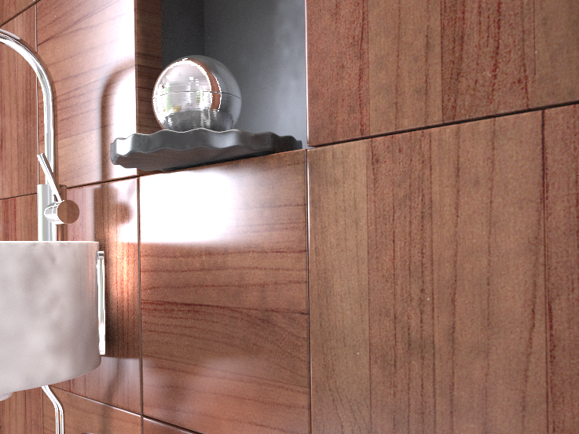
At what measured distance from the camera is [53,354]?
2.60 feet

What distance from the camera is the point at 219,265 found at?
788mm

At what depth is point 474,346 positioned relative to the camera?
0.55 meters

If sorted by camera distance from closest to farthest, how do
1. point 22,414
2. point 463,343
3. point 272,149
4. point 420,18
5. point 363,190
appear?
point 463,343
point 420,18
point 363,190
point 272,149
point 22,414

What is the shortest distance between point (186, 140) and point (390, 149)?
21cm

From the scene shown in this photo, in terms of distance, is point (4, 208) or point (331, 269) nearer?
point (331, 269)

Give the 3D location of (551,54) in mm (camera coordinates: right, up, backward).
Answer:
(186, 116, -510)

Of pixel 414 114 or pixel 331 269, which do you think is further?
pixel 331 269

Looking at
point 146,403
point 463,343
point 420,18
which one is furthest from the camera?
point 146,403

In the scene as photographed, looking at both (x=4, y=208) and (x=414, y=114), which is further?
(x=4, y=208)

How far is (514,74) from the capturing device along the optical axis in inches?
20.8

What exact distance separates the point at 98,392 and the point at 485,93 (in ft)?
2.33

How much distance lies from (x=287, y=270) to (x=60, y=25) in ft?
2.09

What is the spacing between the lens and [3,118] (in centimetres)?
127

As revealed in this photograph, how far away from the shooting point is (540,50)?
515 mm

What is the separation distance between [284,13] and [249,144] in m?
0.25

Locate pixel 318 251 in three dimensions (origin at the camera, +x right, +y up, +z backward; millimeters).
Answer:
(28, -34, -675)

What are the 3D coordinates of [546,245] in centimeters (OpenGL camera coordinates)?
(18, -2, -51)

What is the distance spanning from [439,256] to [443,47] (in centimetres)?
17

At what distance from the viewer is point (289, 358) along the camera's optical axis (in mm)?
701

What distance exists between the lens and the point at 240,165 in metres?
0.76

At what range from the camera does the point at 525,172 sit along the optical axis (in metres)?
0.52

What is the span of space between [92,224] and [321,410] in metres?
0.50
